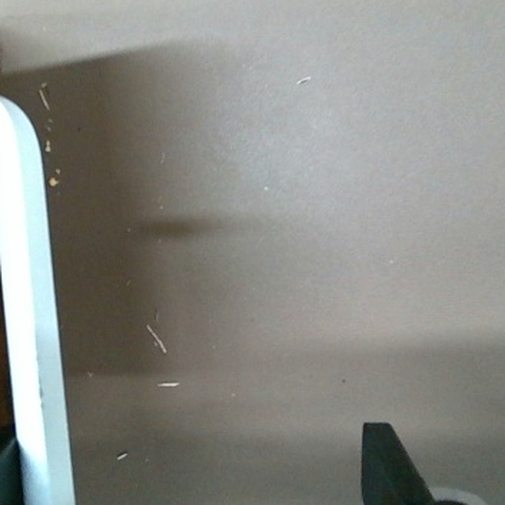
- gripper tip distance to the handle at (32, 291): 6.8 centimetres
